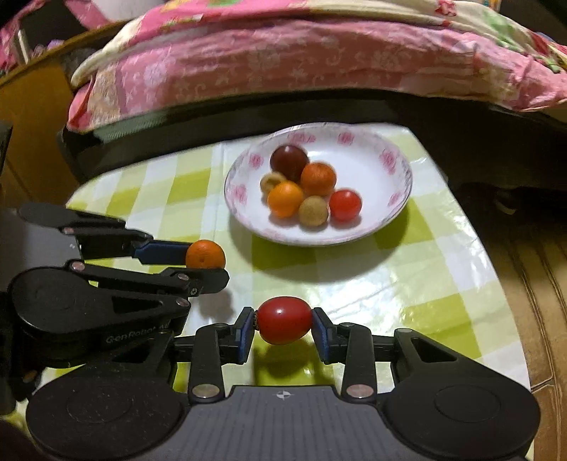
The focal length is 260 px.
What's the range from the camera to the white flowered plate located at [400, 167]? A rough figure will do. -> 0.24m
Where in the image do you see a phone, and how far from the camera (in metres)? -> I don't see a phone.
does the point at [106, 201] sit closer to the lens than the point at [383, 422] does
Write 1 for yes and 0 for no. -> 0
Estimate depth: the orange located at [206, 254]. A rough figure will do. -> 0.18m
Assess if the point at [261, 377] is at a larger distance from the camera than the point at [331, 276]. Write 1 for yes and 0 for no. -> 0
